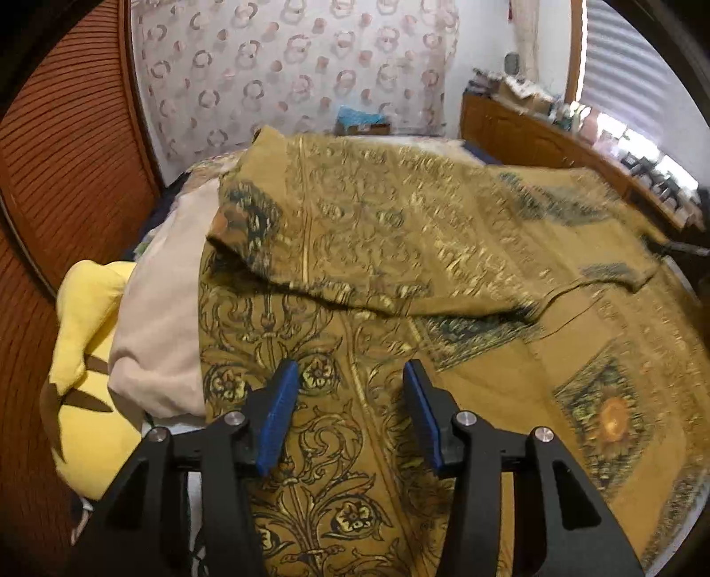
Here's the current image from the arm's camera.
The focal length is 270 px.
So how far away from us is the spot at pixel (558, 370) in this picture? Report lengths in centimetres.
It's 12.1 centimetres away.
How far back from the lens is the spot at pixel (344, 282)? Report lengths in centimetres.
It's 15.0 centimetres away.
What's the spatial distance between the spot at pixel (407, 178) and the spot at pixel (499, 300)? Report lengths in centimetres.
Roughly 13.6 centimetres.
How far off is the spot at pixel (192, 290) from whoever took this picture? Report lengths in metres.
The camera is 0.127 metres from the spot at pixel (192, 290).
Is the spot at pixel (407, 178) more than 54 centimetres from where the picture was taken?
no
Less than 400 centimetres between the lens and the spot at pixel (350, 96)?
yes
